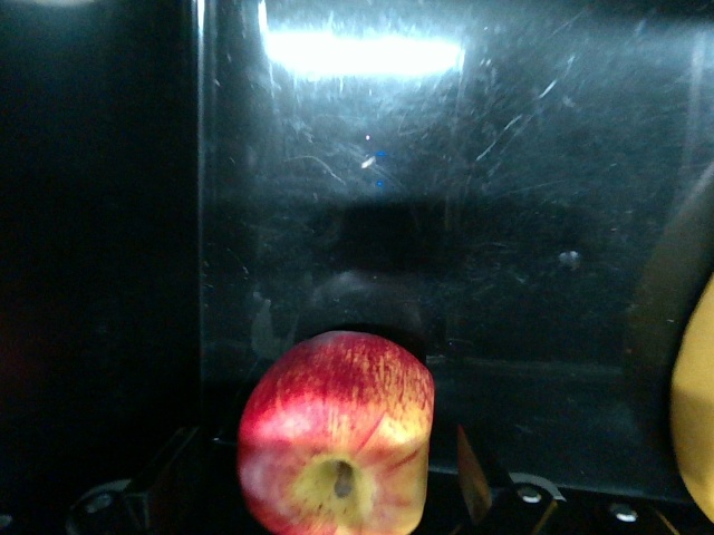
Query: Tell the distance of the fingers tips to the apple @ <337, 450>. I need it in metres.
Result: It measures 0.035 m.
